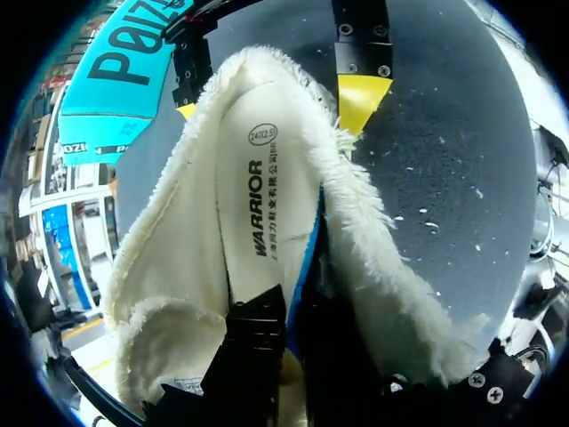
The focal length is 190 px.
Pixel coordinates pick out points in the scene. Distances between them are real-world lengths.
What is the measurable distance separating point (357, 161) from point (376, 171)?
0.037 ft

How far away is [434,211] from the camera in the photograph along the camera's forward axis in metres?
0.080

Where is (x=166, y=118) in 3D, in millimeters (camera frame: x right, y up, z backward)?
(-132, 107, -148)

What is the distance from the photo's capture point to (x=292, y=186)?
8.6 cm

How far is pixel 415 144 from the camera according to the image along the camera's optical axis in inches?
3.08

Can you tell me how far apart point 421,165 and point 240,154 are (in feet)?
0.315

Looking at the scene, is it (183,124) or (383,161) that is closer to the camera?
(383,161)

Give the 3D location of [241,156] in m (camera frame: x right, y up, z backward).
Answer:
(-0.025, 0.032, -0.090)

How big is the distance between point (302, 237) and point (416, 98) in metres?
0.102

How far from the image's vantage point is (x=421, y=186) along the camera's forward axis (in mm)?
81

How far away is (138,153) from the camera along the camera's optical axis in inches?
7.15

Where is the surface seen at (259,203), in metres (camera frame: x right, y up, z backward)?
(-0.015, 0.007, -0.091)

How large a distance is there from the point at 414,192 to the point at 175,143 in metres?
0.195

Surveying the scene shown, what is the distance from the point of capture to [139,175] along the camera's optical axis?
18.4cm

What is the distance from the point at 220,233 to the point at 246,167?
3.8 centimetres

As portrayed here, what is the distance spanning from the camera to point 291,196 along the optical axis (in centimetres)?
8.7

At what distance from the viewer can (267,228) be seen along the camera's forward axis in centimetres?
9.1

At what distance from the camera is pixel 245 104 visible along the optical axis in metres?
0.085

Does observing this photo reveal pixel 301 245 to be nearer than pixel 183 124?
Yes

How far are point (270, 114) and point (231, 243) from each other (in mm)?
69

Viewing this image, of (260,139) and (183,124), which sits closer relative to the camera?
(260,139)
